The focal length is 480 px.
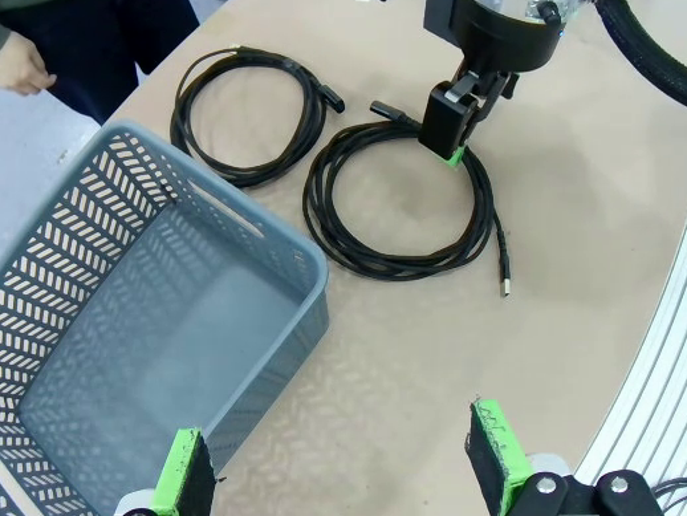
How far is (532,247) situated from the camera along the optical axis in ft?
1.353

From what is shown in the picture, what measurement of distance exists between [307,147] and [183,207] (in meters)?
0.132

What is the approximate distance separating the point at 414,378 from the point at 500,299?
0.102 metres

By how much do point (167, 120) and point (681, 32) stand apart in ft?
2.224

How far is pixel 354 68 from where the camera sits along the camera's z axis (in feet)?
1.609

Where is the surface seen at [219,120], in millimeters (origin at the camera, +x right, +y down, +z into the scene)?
(-130, -146, 482)

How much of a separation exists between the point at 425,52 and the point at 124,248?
37.7cm

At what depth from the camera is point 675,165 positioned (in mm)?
430

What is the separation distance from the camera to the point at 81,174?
0.337 m

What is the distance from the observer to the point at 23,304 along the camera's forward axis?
34.7 cm

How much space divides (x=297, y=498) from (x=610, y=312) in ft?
1.043

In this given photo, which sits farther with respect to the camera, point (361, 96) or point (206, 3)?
point (206, 3)

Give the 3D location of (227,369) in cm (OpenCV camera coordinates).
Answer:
(-9.9, 9.5, 39.5)

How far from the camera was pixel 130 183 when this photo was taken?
15.37 inches

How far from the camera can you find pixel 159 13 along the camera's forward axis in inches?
31.83

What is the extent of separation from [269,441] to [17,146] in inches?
70.03

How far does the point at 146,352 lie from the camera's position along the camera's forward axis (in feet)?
1.325

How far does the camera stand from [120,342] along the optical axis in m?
0.408

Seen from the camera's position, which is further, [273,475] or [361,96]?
[361,96]

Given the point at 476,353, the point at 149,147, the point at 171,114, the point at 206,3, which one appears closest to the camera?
the point at 149,147

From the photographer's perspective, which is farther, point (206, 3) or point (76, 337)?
point (206, 3)

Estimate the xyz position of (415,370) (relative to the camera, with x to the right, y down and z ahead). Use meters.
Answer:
(0.060, 0.093, 0.386)

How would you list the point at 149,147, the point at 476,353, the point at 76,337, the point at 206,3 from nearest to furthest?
1. the point at 149,147
2. the point at 476,353
3. the point at 76,337
4. the point at 206,3
